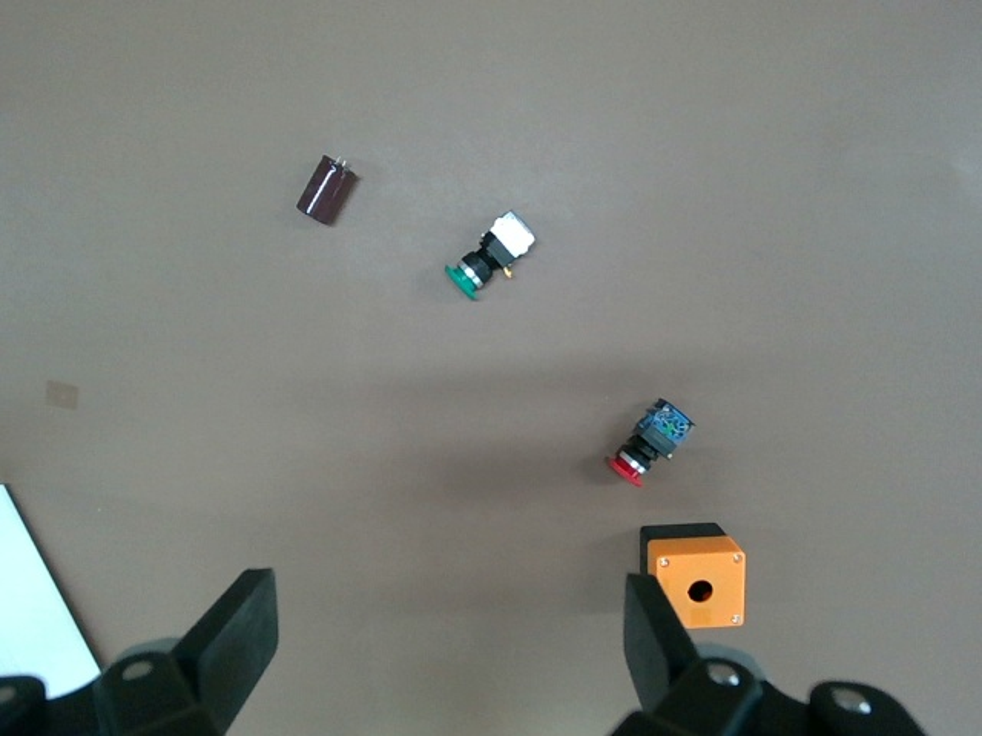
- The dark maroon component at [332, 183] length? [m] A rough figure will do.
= 0.05
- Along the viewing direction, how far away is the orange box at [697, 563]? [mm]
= 511
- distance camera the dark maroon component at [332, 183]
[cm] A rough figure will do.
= 50
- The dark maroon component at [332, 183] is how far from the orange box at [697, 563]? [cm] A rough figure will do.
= 45
